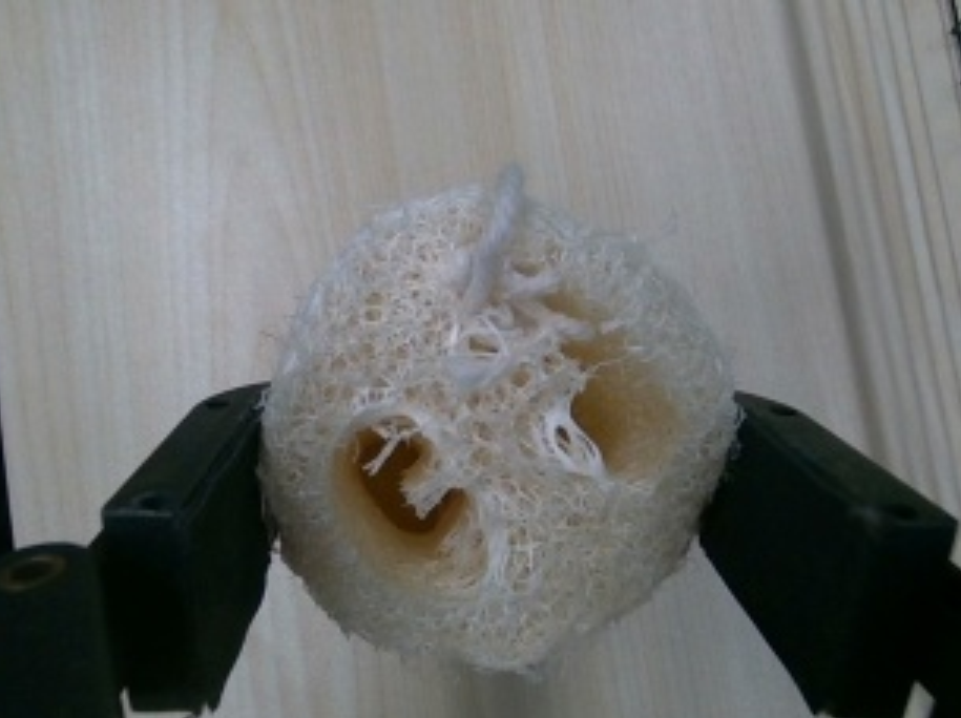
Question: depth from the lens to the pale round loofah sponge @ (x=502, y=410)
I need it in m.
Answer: The pale round loofah sponge @ (x=502, y=410) appears at a camera distance of 0.072 meters.

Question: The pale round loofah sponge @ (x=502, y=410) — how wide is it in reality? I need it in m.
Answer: Width-wise, the pale round loofah sponge @ (x=502, y=410) comes in at 0.051 meters.

